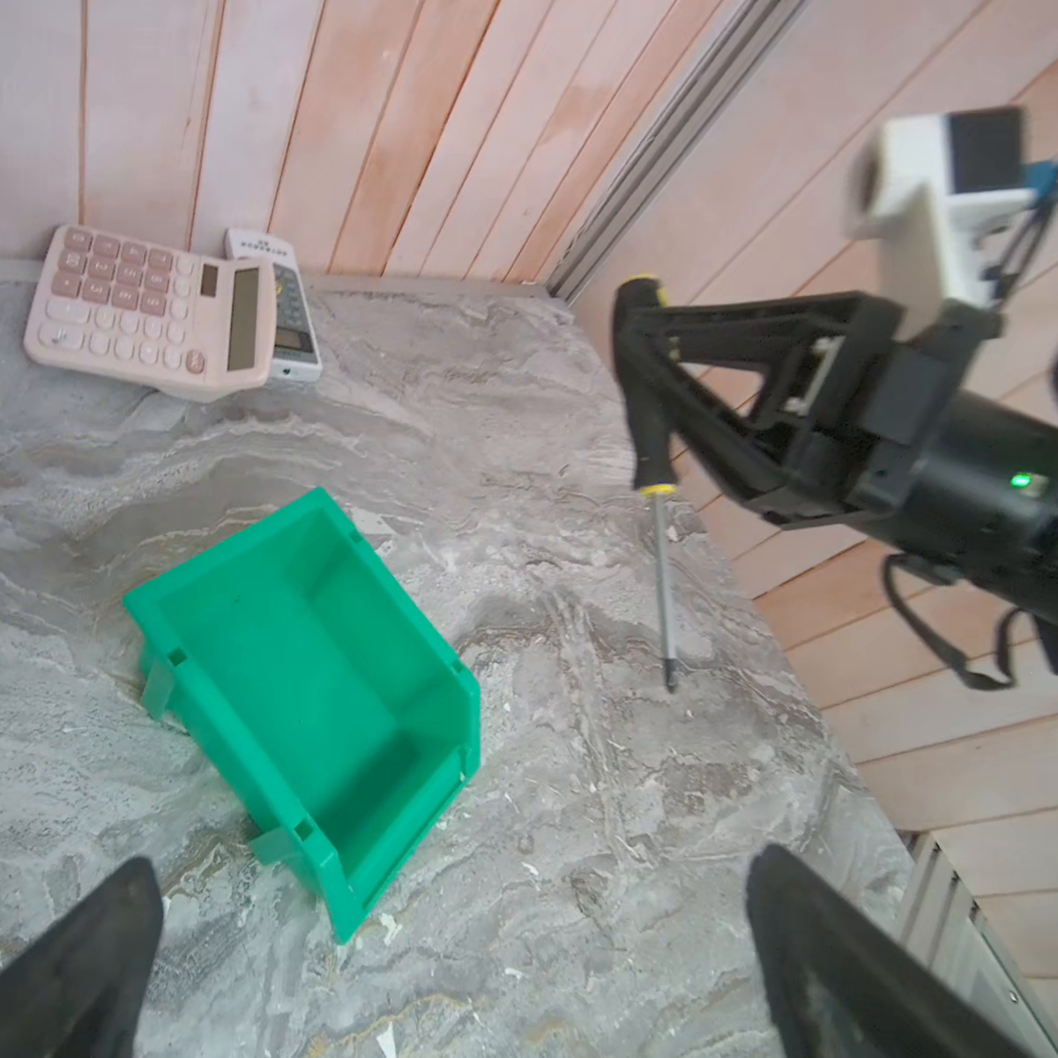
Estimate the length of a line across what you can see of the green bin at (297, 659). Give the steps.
Actual span ≈ 17.9 cm
Opposite edges: (204, 552), (420, 840)
Apparent span = √((420 − 204)² + (840 − 552)²) = 360 px
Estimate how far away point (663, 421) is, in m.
0.228
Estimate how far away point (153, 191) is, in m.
0.404
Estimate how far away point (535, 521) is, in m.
0.513
